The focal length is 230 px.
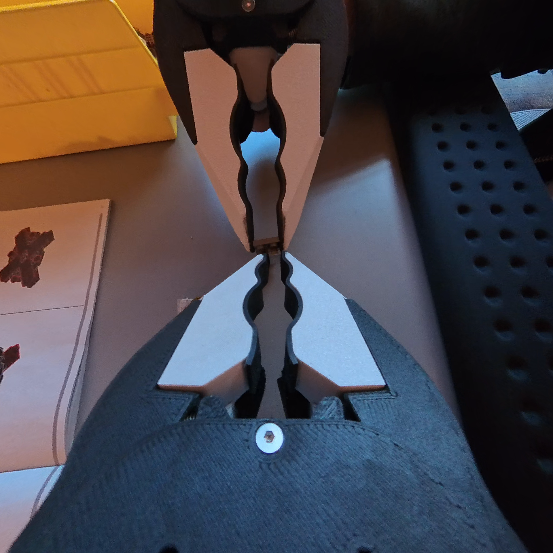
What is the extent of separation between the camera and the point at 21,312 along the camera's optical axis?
17.4 cm

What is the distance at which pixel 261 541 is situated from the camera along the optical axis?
0.038 m

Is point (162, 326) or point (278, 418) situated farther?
point (162, 326)

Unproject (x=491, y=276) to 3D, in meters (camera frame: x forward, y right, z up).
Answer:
(0.155, 0.144, 0.000)

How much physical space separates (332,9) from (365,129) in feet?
0.458

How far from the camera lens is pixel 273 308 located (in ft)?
0.567

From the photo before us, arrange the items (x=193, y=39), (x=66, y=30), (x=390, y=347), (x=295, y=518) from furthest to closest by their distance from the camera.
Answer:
1. (x=66, y=30)
2. (x=193, y=39)
3. (x=390, y=347)
4. (x=295, y=518)

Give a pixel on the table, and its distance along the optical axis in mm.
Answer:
[344, 209], 201 mm

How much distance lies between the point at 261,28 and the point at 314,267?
5.48 inches

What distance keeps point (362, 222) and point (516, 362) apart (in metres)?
0.133

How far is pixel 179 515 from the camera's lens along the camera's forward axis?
0.040 metres

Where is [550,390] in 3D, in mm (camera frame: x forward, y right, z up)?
(131, 155, -64)

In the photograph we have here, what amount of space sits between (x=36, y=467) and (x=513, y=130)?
42.9 cm

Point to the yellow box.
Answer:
(75, 83)

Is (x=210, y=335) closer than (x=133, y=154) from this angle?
Yes

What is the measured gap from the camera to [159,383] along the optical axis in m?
0.065

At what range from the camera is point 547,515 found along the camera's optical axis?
11.3 cm

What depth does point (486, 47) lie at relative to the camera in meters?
0.212

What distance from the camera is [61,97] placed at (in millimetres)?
181
